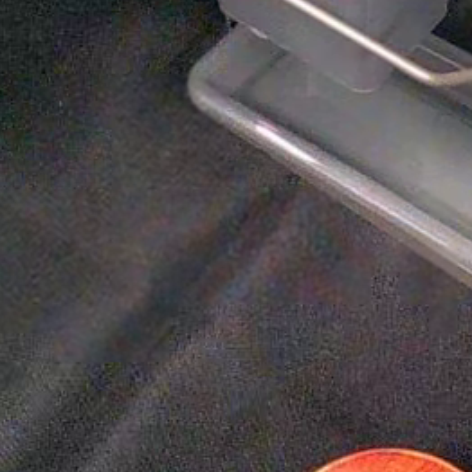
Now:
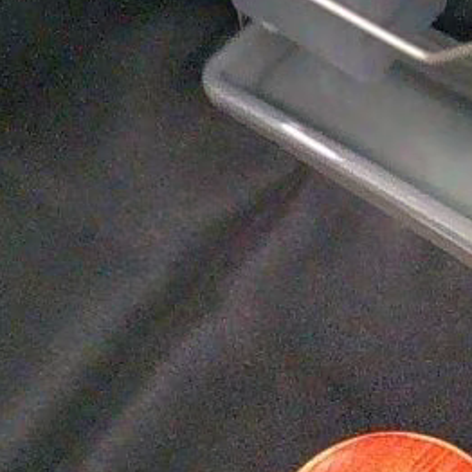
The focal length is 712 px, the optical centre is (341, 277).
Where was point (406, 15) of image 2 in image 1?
[404, 25]
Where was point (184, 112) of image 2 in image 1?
[168, 118]
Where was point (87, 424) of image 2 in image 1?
[68, 452]
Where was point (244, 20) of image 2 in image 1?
[231, 23]
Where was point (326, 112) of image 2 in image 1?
[318, 121]
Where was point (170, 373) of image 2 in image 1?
[155, 398]
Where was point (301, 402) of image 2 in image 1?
[293, 429]
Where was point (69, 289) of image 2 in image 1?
[48, 307]
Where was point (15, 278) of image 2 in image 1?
out of view
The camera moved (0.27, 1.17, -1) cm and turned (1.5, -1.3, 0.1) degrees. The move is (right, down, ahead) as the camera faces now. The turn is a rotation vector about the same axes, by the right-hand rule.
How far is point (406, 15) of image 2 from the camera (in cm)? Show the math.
Match in image 1: (404, 25)
Lens distortion: small
Corrected for the turn = (404, 25) rotated by (-1.5, 1.3, -0.1) degrees = (419, 45)
Disparity in y = 45 - 15 = 30 px
Pixels from centre = 45 - 277 = -232 px
Depth = (focal length * move down - pixels from centre * move ahead) / disparity = (712 * 1.17 - (-232) * (-1)) / 30 = (833.04 - 232) / 30 = 601.04 / 30 = 20.0 cm
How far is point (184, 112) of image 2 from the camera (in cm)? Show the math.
Match in image 1: (168, 118)
Lens distortion: small
Corrected for the turn = (168, 118) rotated by (-1.5, 1.3, -0.1) degrees = (186, 139)
Disparity in y = 139 - 112 = 27 px
Pixels from centre = 139 - 277 = -138 px
Depth = (focal length * move down - pixels from centre * move ahead) / disparity = (712 * 1.17 - (-138) * (-1)) / 27 = (833.04 - 138) / 27 = 695.04 / 27 = 25.7 cm
